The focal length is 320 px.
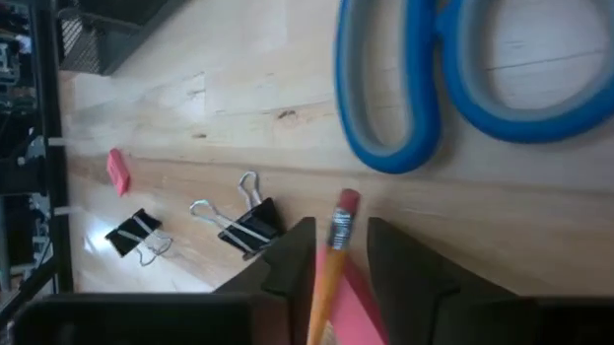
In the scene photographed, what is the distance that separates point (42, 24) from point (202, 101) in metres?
0.486

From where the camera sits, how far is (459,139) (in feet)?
0.299

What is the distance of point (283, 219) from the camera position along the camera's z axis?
0.145 meters

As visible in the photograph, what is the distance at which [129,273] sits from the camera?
0.983ft

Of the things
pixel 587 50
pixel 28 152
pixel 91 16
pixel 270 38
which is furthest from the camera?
pixel 28 152

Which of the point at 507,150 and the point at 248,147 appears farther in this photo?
the point at 248,147

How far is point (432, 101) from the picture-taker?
8.5 cm

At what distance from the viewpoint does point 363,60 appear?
10.5cm

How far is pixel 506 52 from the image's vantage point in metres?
0.082

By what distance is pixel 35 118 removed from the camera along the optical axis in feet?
1.572

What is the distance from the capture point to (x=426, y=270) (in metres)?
0.067

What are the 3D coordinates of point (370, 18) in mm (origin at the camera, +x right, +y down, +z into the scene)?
(20, -50, 103)

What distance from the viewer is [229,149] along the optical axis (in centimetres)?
17.3

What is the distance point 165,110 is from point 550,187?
223 mm

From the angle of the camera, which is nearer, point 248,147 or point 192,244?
point 248,147

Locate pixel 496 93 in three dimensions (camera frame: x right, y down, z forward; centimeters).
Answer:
(5.0, -2.1, 8.3)

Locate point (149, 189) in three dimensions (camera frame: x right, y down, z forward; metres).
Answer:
(-0.125, 0.014, 0.254)

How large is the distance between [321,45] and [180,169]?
0.136 m

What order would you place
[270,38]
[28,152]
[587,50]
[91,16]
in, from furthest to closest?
[28,152]
[91,16]
[270,38]
[587,50]

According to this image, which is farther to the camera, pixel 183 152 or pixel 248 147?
pixel 183 152

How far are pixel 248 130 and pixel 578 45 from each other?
12.7 cm
